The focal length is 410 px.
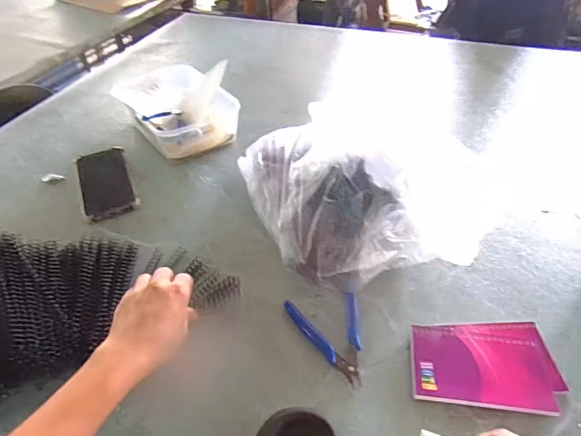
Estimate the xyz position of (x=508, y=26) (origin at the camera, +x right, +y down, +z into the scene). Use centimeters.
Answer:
(101.8, -89.6, 192.8)

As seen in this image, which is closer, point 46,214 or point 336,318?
point 336,318

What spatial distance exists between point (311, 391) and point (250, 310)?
0.390ft

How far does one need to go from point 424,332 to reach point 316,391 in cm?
13.3

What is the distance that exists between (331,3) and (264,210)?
131.7 centimetres

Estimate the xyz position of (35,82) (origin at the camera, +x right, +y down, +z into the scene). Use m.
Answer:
(-0.864, -0.458, 1.399)

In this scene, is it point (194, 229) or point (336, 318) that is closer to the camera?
point (336, 318)

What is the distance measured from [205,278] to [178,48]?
0.833m

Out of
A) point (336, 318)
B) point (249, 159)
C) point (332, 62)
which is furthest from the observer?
point (332, 62)

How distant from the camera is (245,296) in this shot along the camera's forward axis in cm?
50.5

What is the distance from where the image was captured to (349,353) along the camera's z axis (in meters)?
0.443

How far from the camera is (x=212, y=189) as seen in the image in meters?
0.666

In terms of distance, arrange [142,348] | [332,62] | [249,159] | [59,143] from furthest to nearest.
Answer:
1. [332,62]
2. [59,143]
3. [249,159]
4. [142,348]

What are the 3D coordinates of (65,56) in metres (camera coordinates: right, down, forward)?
(-0.820, -0.586, 1.501)

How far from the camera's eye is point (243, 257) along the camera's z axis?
0.549m

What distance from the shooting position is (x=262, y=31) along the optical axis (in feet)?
4.072

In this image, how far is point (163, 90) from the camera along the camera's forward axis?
856mm

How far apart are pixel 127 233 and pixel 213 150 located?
0.794 ft

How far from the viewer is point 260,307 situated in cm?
49.3

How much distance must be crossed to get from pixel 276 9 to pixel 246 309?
2.239m

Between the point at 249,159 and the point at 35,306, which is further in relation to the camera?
the point at 249,159

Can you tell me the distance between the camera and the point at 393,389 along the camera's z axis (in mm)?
415

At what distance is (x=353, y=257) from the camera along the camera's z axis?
488 millimetres
